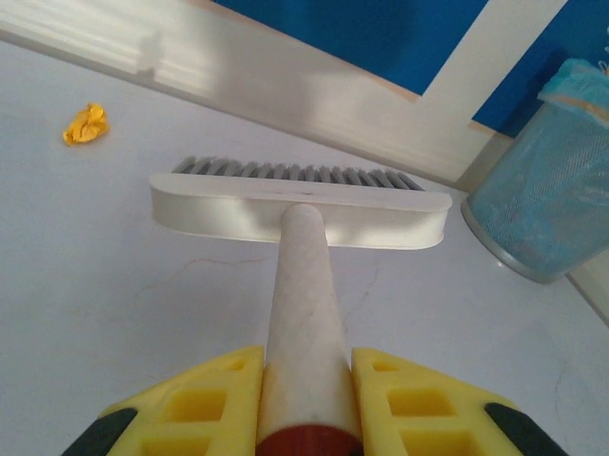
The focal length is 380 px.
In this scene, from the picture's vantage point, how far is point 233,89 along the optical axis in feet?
1.876

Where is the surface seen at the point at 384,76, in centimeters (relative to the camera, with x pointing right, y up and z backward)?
(12.9, 24.5, -60.3)

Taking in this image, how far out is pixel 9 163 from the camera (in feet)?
1.047

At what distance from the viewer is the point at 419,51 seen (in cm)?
58.5

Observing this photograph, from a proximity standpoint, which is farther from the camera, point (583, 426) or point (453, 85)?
point (453, 85)

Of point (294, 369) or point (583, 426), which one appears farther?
point (583, 426)

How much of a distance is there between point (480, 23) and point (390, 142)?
0.231 meters

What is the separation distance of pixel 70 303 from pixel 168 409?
0.778ft

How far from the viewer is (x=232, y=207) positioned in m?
0.177

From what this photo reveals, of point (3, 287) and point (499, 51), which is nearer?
point (3, 287)

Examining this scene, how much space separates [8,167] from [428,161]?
2.199 ft

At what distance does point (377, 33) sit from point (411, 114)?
164mm

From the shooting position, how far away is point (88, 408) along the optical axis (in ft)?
0.728

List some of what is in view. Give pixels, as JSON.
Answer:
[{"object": "blue mesh bin", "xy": [547, 181]}]

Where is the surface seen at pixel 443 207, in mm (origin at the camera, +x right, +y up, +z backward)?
(69, 10, -186)

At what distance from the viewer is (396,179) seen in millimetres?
224

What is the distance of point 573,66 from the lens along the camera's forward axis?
54.1 cm

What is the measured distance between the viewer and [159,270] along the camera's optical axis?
31.3cm
